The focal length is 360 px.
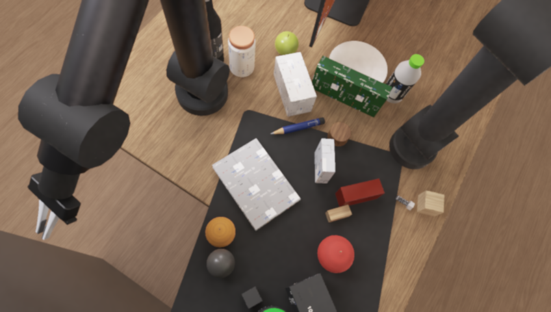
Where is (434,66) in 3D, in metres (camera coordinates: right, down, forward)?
(0.436, -0.245, 0.999)

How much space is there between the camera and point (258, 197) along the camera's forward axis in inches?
31.68

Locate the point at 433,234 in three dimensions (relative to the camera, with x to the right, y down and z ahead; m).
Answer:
(0.358, 0.179, 0.827)

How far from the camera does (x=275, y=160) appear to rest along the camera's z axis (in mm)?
857

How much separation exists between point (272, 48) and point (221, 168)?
0.37 meters

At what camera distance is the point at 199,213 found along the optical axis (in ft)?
5.60

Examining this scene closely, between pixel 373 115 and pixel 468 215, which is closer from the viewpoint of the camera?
pixel 373 115

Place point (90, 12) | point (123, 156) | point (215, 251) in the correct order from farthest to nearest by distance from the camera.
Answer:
point (123, 156) → point (215, 251) → point (90, 12)

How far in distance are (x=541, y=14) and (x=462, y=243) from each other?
5.252 ft

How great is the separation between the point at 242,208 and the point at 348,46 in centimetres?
52.7

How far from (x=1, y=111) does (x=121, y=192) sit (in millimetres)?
750

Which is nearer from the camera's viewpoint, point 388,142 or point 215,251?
point 215,251

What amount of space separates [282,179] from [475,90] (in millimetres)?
429

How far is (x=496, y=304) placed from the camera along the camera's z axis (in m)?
1.67

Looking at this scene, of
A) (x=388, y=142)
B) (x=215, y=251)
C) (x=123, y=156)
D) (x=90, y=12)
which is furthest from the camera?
(x=123, y=156)

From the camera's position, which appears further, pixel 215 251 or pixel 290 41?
pixel 290 41

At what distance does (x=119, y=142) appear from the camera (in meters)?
0.55

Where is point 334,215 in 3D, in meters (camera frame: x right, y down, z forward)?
(0.130, 0.130, 0.798)

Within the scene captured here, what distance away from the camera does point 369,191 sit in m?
0.79

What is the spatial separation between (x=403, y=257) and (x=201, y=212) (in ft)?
3.62

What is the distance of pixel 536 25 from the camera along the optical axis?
400 mm

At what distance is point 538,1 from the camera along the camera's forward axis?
0.40 meters

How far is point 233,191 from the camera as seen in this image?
805 mm
